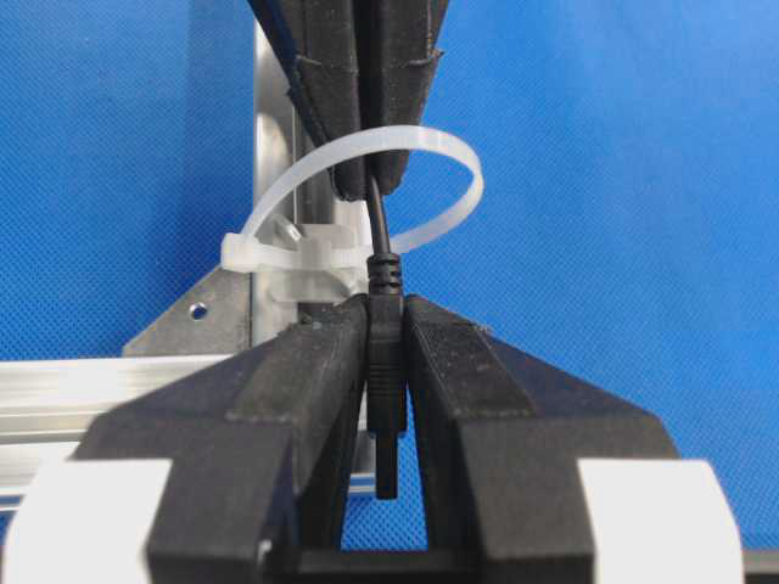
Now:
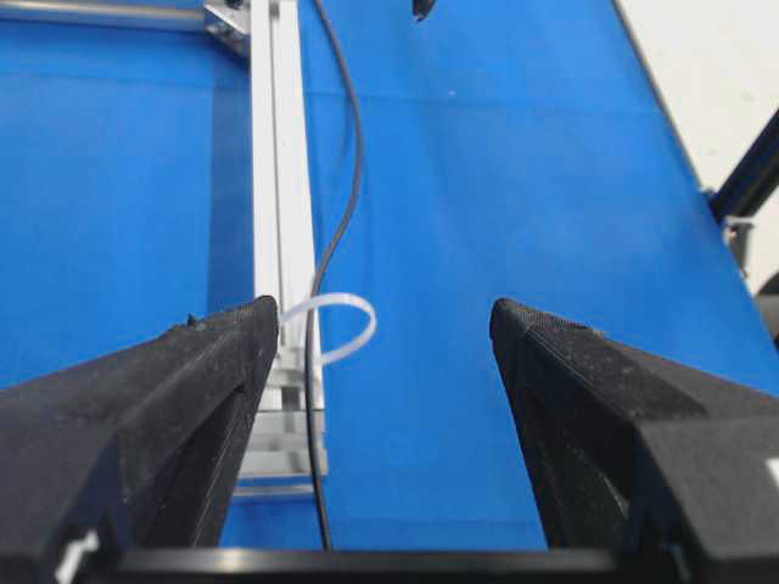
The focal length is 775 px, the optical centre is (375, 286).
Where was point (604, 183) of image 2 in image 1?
out of view
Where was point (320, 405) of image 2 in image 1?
hidden
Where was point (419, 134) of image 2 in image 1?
out of view
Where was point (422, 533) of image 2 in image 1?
hidden
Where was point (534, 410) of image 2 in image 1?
on the gripper
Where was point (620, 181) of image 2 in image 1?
out of view
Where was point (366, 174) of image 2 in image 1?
out of view
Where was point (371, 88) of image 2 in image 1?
out of view
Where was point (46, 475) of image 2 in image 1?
on the gripper
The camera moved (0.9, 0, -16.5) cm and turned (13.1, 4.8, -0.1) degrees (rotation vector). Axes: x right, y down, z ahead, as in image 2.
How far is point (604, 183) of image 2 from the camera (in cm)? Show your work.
In image 1: out of view, so can't triangulate
Estimated depth ≈ 49.6 cm
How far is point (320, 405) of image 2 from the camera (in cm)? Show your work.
In image 1: hidden, so can't triangulate
Estimated depth ≈ 33.5 cm
